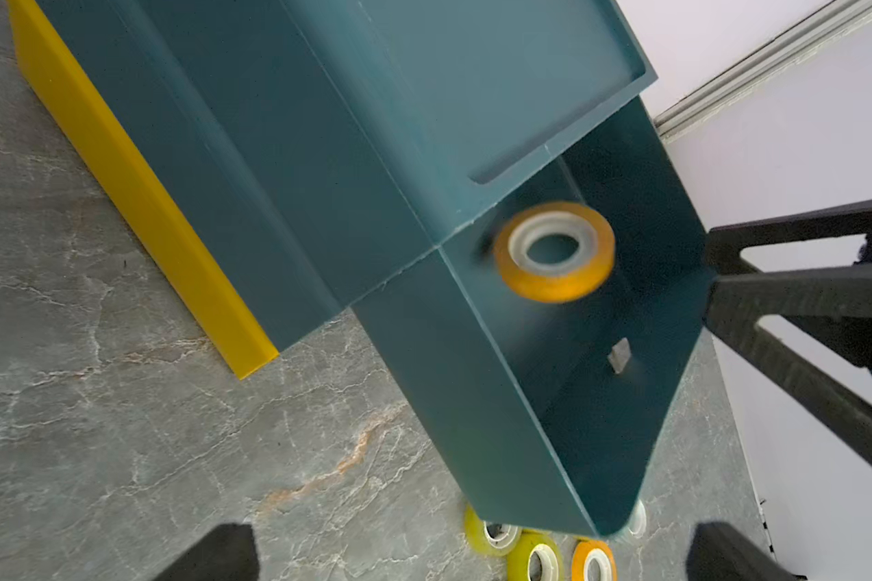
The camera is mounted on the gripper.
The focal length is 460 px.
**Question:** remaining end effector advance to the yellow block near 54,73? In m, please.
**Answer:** 0.179 meters

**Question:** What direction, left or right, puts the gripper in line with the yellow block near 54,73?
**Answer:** left

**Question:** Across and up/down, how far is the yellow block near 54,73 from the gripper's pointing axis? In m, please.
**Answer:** 0.197 meters to the left, 0.073 meters up

